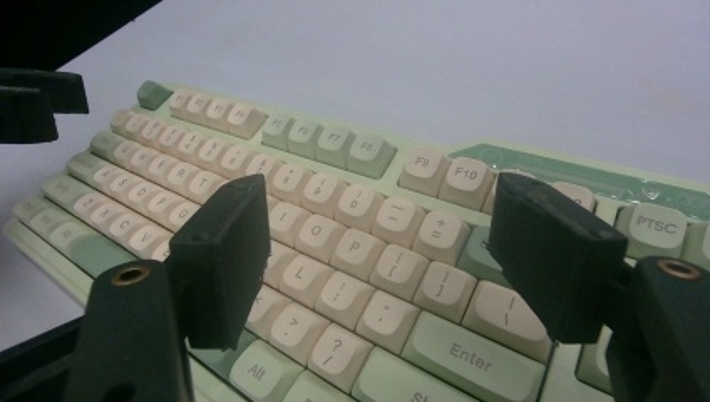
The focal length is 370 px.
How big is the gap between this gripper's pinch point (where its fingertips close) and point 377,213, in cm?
3.8

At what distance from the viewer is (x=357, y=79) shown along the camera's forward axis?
0.894 ft

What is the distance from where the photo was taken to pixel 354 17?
334 millimetres

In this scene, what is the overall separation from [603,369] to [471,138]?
140 mm

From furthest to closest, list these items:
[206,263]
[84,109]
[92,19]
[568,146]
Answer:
[92,19], [84,109], [568,146], [206,263]

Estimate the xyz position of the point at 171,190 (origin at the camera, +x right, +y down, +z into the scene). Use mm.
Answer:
(-100, -6, 200)

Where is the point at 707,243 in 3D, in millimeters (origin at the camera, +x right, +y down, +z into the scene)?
(109, 13, 111)

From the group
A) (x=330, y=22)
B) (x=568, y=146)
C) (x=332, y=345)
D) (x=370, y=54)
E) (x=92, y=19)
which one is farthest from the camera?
(x=92, y=19)

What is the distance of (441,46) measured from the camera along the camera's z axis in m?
0.275

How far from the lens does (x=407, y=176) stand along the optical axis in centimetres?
15.7

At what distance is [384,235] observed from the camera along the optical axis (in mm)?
148

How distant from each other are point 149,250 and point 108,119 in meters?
0.212

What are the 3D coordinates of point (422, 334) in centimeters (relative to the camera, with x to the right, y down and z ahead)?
(2.3, 4.4, 12.1)

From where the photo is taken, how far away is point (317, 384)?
12.1 cm

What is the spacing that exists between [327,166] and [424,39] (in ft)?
0.551

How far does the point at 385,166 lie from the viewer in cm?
17.0

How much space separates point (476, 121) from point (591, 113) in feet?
0.204

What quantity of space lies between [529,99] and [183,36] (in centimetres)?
35.9

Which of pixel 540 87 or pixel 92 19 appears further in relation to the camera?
pixel 92 19

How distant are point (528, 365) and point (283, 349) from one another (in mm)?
80

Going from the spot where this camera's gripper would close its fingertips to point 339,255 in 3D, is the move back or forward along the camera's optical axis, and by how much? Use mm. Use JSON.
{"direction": "forward", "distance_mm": 33}

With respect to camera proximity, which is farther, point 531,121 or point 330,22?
point 330,22

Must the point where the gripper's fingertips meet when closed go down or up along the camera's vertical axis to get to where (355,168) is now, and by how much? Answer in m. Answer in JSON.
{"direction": "up", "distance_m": 0.022}

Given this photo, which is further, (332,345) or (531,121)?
(531,121)

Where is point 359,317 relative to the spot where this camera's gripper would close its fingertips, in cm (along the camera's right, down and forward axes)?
(-0.7, 3.6, 1.9)

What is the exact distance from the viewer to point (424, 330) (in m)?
0.121

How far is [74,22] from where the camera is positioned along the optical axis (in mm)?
472
